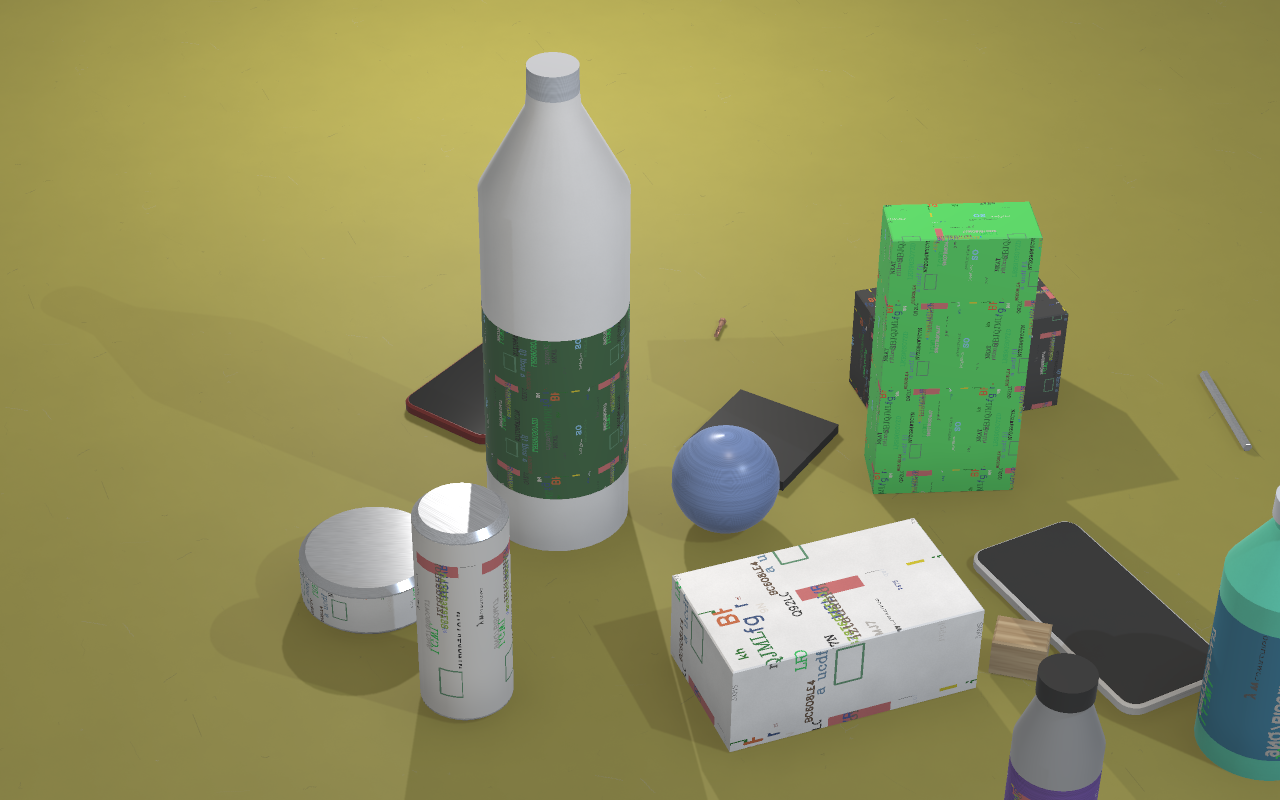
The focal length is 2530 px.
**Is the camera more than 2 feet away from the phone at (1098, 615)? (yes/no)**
yes

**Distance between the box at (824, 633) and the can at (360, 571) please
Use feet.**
0.9

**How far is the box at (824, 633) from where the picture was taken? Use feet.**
4.6

